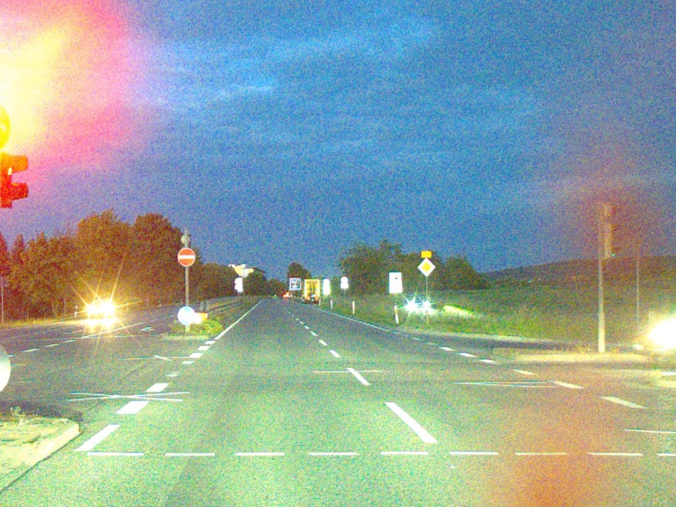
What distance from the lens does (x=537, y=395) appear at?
635 inches

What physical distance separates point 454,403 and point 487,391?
2188 millimetres

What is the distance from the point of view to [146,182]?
34646 millimetres

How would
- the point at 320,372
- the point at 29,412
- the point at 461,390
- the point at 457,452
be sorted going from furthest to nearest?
1. the point at 320,372
2. the point at 461,390
3. the point at 29,412
4. the point at 457,452

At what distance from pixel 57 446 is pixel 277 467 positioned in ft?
7.46

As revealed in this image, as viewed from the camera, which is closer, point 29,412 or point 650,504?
point 650,504

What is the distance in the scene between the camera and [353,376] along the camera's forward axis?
19.5 m

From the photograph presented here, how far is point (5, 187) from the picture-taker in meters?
10.4

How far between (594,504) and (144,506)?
3320mm

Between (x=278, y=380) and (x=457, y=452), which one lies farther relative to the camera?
(x=278, y=380)

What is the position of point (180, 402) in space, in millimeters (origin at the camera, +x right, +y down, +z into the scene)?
(-2259, 2039, 14363)

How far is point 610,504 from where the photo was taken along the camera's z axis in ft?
24.8

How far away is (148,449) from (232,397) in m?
5.38

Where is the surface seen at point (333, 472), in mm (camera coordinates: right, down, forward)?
(-39, 1813, 8755)

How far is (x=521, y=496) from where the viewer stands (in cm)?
780

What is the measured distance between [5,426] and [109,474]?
8.08 feet

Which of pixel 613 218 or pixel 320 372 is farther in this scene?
pixel 613 218

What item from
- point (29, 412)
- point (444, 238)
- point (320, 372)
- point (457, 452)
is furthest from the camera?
point (444, 238)

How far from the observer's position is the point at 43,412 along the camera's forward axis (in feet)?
42.7

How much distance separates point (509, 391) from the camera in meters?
16.7

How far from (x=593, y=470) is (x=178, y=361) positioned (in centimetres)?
1536

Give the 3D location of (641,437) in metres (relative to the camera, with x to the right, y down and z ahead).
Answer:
(3.38, 1.96, 11.39)

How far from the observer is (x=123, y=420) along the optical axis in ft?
40.3
